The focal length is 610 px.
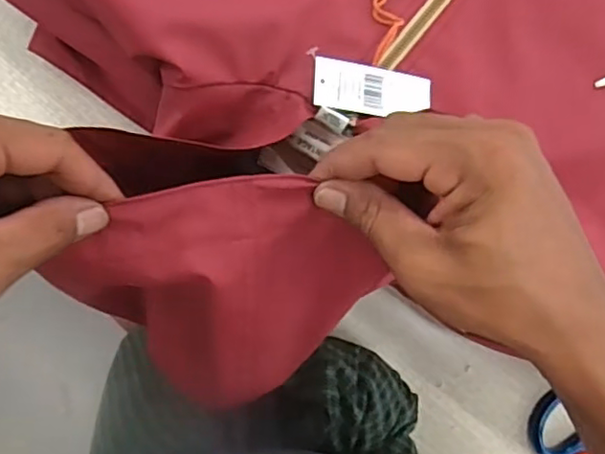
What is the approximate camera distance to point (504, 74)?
411 mm

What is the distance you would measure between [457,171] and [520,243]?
1.37 inches

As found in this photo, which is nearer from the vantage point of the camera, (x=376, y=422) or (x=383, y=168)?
(x=383, y=168)

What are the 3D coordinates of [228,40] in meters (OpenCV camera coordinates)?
(-0.047, -0.117, 0.379)

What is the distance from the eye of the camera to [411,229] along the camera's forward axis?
248 mm

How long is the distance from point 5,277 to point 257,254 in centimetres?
10.3

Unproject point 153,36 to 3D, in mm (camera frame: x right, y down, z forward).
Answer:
(-90, -115, 366)

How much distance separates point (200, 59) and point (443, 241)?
0.697 feet

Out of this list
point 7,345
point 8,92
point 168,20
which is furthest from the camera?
point 7,345

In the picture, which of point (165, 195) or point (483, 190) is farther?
point (165, 195)

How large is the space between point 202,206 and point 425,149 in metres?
0.099

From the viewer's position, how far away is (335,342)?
42.8 centimetres

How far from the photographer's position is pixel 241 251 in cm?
27.2

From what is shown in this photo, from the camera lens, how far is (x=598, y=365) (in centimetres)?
22.7

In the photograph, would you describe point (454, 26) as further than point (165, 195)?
Yes

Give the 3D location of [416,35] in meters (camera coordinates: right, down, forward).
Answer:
(0.077, -0.130, 0.410)

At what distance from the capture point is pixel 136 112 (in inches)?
18.42

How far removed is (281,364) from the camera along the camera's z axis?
0.340 meters

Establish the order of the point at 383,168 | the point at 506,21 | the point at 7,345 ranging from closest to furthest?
the point at 383,168 → the point at 506,21 → the point at 7,345

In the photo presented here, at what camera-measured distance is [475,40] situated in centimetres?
41.0

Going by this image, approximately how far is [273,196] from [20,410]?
44.53 inches

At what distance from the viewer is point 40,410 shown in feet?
3.934
